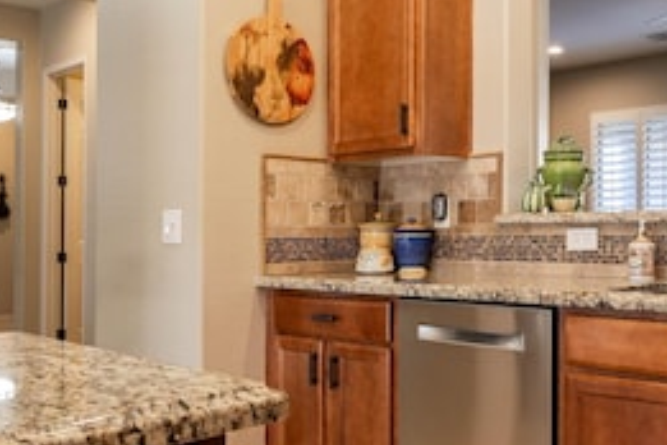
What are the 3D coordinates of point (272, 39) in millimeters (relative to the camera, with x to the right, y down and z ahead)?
(-213, -680, 3168)

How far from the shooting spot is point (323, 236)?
339 cm

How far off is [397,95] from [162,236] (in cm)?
102

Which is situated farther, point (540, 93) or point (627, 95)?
point (627, 95)

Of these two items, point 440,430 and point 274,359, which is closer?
point 440,430

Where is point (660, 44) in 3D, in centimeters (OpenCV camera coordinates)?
(294, -160, 707)

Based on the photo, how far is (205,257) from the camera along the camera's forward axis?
300 centimetres

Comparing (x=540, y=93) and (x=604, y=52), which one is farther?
(x=604, y=52)

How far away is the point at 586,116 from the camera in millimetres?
7979

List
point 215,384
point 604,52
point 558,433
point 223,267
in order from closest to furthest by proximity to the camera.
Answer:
point 215,384 < point 558,433 < point 223,267 < point 604,52

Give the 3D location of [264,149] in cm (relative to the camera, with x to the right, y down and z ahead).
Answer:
(-25, -27, 319)

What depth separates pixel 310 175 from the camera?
3.34 metres

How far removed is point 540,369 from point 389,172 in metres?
1.54

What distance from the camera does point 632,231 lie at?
259cm

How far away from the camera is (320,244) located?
338 centimetres

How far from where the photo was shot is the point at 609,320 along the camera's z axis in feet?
6.53

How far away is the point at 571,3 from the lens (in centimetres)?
606

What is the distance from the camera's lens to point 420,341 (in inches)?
98.2

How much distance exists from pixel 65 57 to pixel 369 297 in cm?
468

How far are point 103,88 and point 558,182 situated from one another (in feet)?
6.27

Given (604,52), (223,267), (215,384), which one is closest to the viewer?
(215,384)

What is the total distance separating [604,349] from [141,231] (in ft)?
6.35

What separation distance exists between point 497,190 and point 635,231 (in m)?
0.61
